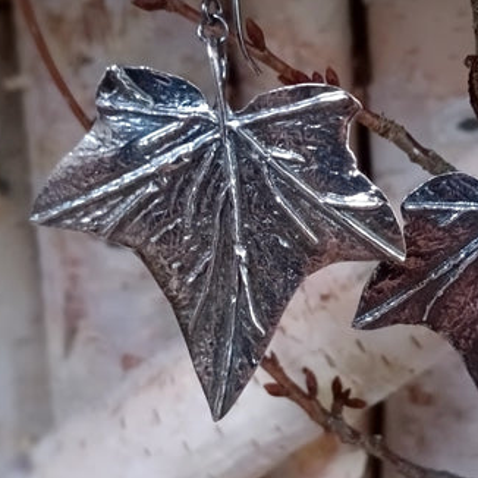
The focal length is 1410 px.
**Estimate how far from the lens the thin twig near (274, 60) is. Give it in centimeters. Format: JSON**
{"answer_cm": 17.9}

**Seen from the camera, which is farther off, the point at (376, 376) or the silver ivy leaf earring near (222, 197)? Format: JSON**
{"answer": "point at (376, 376)"}

**From the camera, how far is the silver ear wire hook near (214, 8) in centimeters? Format: JSON**
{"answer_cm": 17.1}

**How far away does the point at (386, 233) sit from the point where this was shot in centimeters? Format: JSON**
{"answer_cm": 16.3}

**I'd like the distance from the camera to the point at (348, 181). Give it in centimeters. Format: JSON**
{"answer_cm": 16.5}

**What is the distance between the camera and the point at (197, 225) in centimeters? Format: JSON**
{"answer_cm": 17.0}

